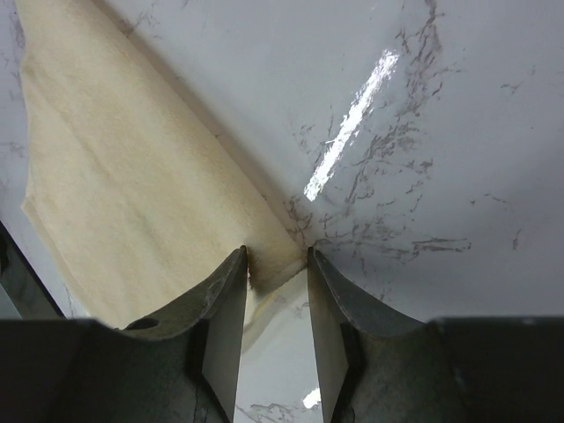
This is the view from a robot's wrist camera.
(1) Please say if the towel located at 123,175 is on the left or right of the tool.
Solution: Left
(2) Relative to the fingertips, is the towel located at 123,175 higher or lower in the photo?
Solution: Higher
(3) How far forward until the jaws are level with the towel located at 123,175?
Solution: 2.9 inches
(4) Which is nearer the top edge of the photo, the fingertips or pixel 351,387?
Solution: The fingertips
